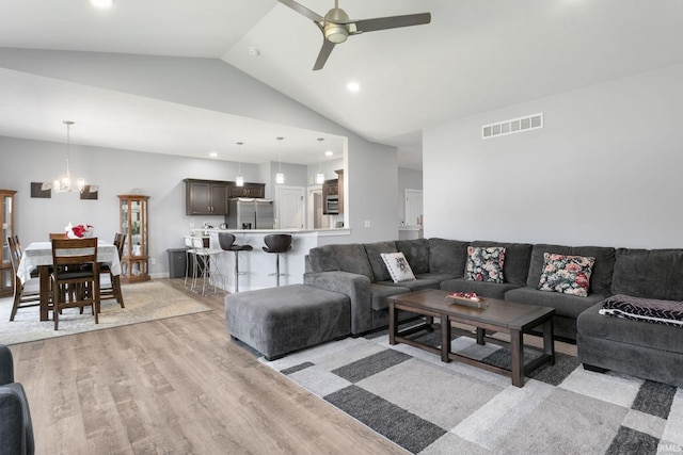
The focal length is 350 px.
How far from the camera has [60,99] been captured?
13.8 ft

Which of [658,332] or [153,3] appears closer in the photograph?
[658,332]

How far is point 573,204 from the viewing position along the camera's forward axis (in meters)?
4.01

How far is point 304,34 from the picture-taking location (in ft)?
12.9

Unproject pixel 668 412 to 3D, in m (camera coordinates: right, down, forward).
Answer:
(1.92, 1.09, 2.05)

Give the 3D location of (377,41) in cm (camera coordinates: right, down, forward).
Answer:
(39, -204, 381)

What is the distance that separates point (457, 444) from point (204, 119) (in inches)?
197

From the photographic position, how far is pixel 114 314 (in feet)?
14.6

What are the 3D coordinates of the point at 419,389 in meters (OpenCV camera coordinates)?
(0.53, 1.10, 2.38)

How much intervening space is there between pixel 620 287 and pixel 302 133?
15.5ft

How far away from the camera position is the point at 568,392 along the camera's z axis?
231 centimetres

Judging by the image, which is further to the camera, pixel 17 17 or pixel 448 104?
pixel 448 104

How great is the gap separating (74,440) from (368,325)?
2.34 metres

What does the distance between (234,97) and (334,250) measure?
2.68 metres

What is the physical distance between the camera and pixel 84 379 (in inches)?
103

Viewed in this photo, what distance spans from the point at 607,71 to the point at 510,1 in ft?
4.61

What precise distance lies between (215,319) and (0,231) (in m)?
4.12

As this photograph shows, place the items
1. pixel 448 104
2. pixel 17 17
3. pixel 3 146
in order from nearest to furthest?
1. pixel 17 17
2. pixel 448 104
3. pixel 3 146

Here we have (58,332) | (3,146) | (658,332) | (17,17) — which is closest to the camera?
(658,332)

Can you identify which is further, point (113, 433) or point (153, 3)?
point (153, 3)

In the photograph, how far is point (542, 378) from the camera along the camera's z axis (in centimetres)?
251

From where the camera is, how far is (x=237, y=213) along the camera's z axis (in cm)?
804

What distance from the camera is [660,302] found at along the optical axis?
8.78 ft
